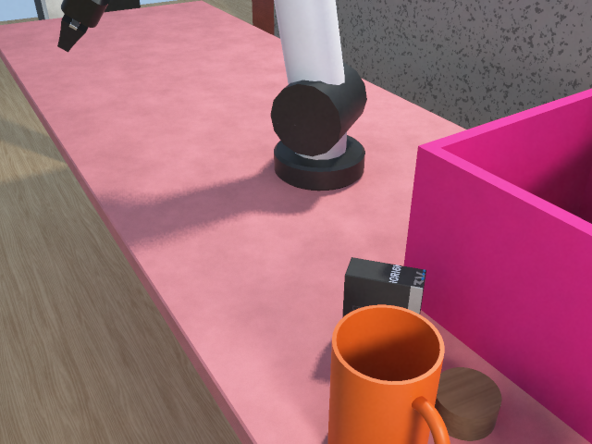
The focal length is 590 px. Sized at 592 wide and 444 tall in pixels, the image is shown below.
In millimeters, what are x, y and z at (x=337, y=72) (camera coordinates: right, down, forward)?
(52, -189, 748)

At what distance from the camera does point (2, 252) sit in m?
1.819

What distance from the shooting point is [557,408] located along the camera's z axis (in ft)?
1.574

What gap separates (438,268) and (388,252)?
129 mm

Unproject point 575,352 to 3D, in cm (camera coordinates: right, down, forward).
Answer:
(21.4, 10.0, 44.6)

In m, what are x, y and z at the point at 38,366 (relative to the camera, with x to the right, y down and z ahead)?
(-0.613, 0.345, 1.425)

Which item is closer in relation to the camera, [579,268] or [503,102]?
[579,268]

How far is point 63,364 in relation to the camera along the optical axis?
1429 mm

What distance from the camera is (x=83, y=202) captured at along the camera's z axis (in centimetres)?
206.5

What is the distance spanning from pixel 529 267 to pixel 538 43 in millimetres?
774

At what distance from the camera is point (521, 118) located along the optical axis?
0.575 metres

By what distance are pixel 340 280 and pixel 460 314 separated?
5.47 inches

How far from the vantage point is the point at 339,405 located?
0.410 metres

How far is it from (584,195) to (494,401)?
1.211ft

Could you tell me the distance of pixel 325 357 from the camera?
54.1cm

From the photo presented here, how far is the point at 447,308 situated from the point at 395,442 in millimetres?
186

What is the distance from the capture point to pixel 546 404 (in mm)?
489

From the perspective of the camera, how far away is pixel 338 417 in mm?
418

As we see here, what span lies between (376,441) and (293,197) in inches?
16.75
